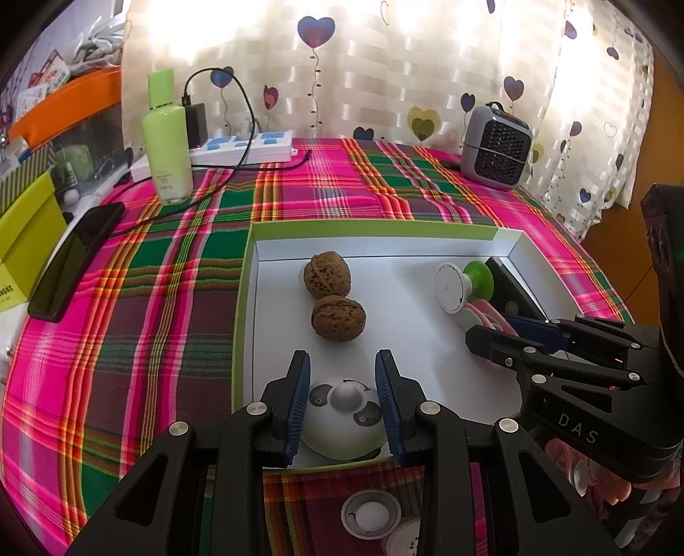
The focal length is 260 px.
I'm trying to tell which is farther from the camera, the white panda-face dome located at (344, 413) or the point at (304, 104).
point at (304, 104)

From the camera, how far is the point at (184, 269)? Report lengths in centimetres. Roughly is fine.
18

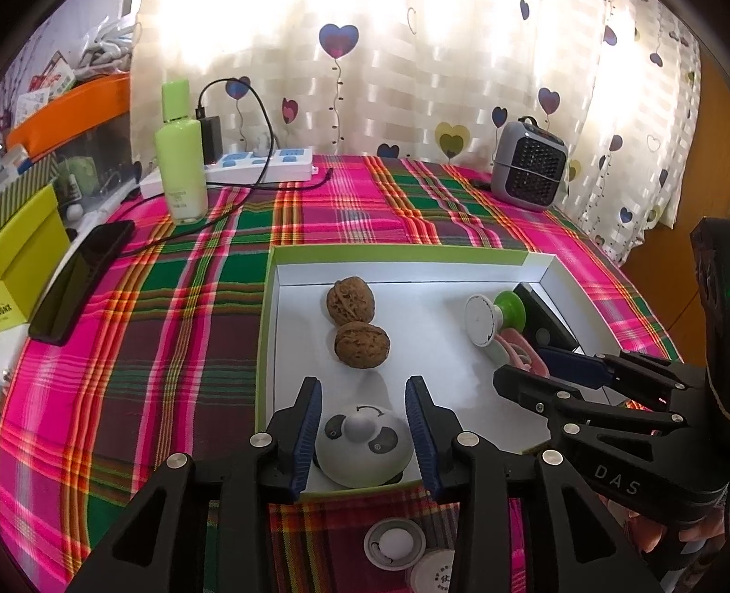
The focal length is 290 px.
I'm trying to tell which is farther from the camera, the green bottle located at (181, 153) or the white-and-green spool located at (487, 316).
green bottle

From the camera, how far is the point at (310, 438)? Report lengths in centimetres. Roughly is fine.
8

